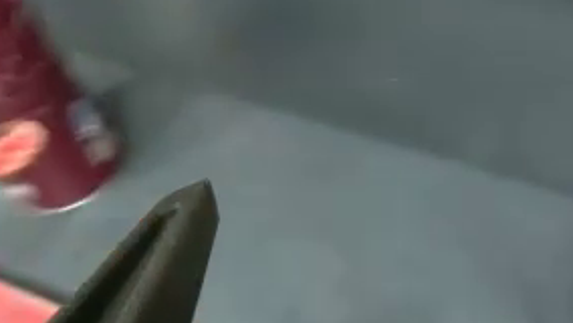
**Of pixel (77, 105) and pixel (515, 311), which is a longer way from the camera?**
Pixel (77, 105)

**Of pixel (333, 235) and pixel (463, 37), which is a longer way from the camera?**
Pixel (463, 37)

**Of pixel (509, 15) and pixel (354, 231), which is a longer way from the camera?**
Pixel (509, 15)

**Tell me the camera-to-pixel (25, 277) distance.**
347 mm

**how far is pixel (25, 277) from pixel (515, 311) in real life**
235 mm

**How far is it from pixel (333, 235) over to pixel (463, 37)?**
150 mm

